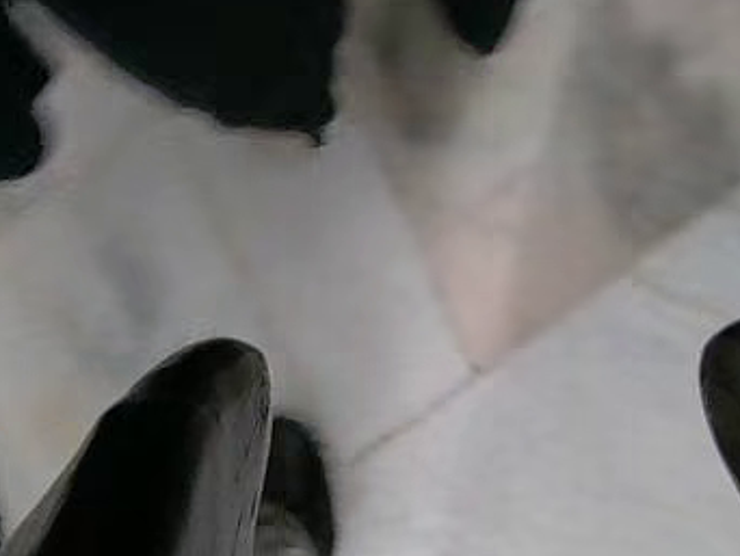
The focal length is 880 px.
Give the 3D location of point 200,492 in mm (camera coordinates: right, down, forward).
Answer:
(-13, 17, 67)

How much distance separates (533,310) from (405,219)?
4.36 inches

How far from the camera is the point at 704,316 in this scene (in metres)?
0.615

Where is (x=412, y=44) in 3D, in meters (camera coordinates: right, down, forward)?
(0.030, -0.164, 0.620)

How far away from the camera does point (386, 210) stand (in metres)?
0.620

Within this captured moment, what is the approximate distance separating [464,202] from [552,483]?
0.209 m

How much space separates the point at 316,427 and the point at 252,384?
21.11 inches

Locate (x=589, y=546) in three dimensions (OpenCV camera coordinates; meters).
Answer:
(0.157, 0.191, 0.616)

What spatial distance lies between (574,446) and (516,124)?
0.760 ft

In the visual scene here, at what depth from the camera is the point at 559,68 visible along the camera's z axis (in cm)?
61.8

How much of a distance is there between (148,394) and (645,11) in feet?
2.003

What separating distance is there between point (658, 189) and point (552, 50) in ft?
0.402

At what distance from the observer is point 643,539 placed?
61.4cm

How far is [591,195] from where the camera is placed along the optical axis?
0.618 metres

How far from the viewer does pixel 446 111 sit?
0.620 meters

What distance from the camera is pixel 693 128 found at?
2.020 feet

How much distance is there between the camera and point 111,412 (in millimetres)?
77

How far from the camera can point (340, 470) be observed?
621 millimetres
